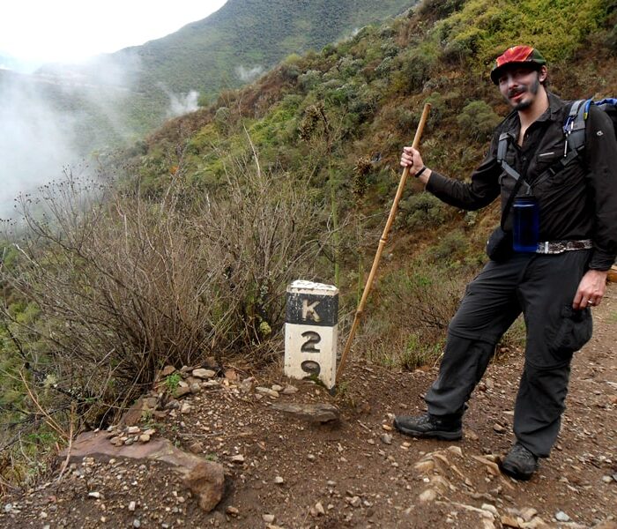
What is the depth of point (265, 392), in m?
2.996
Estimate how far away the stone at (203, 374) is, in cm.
317.8
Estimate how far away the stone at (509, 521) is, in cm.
217.8
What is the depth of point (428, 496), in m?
2.238
